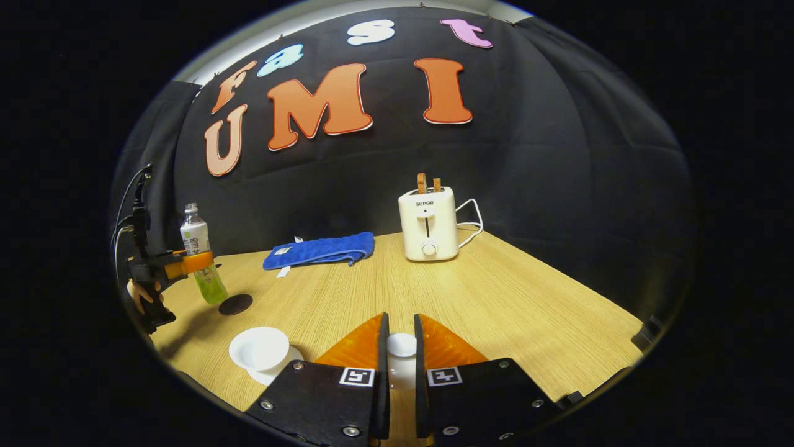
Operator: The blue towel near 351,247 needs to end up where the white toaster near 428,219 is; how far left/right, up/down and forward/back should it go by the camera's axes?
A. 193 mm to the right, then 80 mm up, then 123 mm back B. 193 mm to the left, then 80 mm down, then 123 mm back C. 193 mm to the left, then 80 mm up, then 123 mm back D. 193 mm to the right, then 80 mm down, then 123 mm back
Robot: A
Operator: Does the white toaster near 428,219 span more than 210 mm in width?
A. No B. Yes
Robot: A
